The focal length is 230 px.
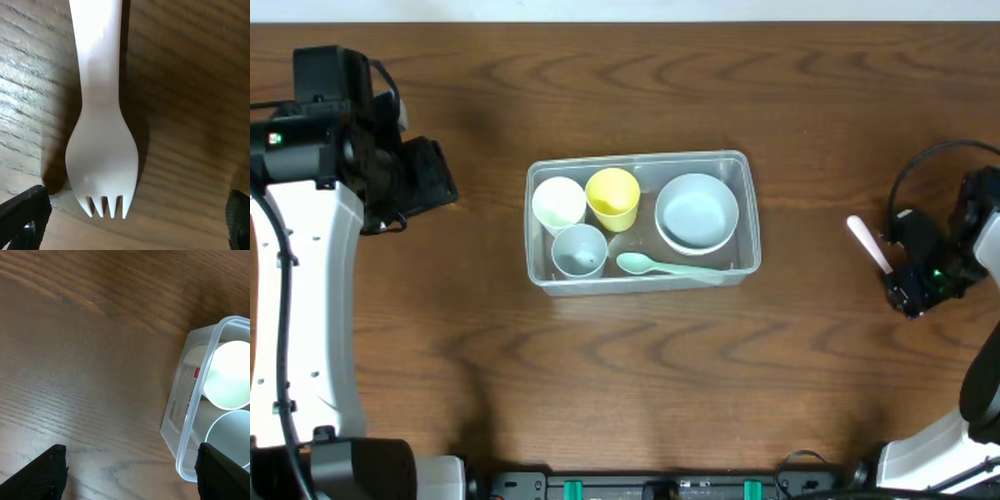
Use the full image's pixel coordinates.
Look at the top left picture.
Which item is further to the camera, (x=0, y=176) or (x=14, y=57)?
(x=0, y=176)

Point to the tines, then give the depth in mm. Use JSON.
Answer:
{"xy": [103, 202], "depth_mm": 100}

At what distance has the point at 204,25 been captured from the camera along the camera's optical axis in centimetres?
6.9

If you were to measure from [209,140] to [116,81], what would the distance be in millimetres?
44

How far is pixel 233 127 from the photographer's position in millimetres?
85

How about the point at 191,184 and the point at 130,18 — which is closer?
the point at 130,18

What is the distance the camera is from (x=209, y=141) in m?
0.088

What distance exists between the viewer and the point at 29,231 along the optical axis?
0.084 m

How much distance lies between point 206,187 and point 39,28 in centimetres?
9.0

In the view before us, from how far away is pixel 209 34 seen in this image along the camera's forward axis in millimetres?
70

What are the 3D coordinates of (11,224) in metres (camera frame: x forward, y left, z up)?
(0.071, 0.035, -0.031)

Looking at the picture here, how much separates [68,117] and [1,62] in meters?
0.028

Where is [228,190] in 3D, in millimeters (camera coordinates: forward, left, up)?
(99, -46, -29)

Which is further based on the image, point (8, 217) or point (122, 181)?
point (122, 181)

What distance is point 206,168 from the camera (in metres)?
0.094

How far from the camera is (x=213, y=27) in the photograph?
0.227ft

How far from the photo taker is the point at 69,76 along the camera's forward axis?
3.06 inches

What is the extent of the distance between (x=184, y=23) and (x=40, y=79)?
51mm
